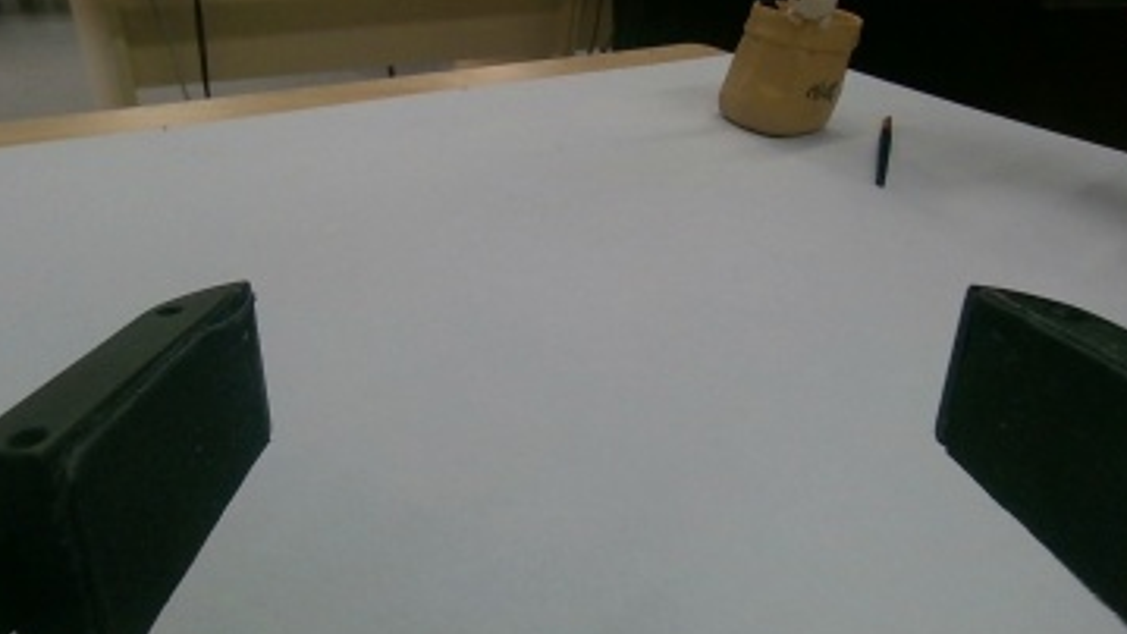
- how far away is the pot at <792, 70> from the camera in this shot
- 44.3 cm
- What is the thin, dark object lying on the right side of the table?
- It looks like a short pencil or crayon.
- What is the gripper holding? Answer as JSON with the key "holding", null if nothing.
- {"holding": null}
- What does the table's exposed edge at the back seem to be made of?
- Light-coloured wood
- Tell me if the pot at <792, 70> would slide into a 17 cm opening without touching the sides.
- Yes
